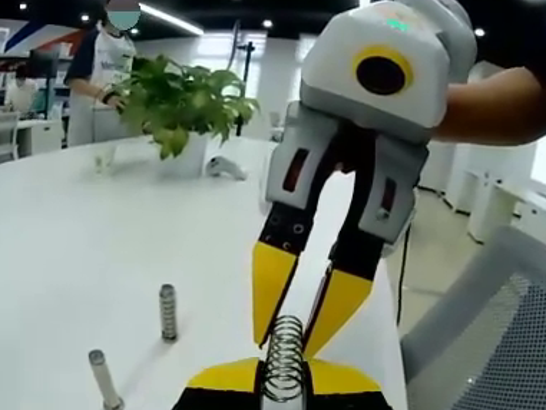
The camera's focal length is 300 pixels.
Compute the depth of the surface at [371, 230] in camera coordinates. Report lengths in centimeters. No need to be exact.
Maybe 14 cm.

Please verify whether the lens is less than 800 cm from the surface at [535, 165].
yep

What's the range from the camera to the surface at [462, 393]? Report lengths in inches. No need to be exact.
That's 7 in.

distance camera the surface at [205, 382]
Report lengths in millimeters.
Somewhere near 83 mm.

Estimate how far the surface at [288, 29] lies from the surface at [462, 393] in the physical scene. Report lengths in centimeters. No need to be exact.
Looks like 576 cm.

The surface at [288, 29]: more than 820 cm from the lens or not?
nope

